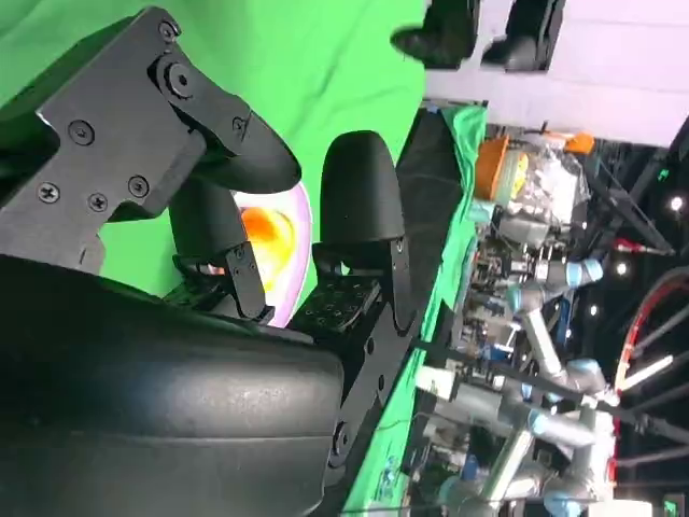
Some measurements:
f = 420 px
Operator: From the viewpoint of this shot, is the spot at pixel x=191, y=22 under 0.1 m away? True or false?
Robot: false
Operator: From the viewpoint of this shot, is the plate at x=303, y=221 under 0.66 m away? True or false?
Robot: true
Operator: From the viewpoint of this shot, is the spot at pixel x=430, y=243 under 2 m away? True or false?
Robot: true
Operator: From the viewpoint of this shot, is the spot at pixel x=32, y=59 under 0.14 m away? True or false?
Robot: false
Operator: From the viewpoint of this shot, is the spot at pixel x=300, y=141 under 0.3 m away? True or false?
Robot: false
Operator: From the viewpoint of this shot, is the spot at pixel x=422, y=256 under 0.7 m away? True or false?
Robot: false
